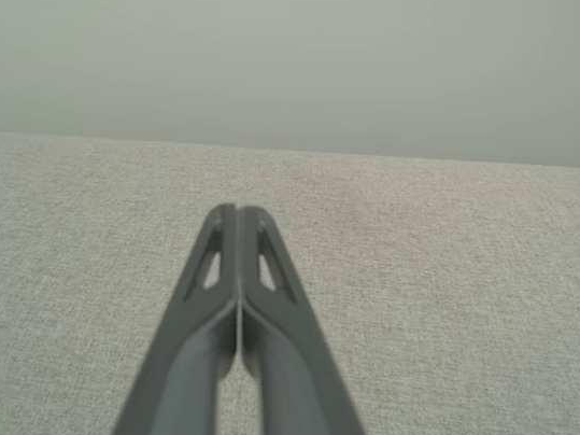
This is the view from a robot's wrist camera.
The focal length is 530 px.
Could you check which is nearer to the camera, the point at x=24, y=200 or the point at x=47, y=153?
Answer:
The point at x=24, y=200 is closer.
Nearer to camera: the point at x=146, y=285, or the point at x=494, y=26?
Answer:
Closer: the point at x=146, y=285
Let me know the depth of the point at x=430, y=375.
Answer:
Roughly 10.2 inches from the viewpoint.
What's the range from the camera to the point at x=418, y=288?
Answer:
I'd say 12.0 inches.
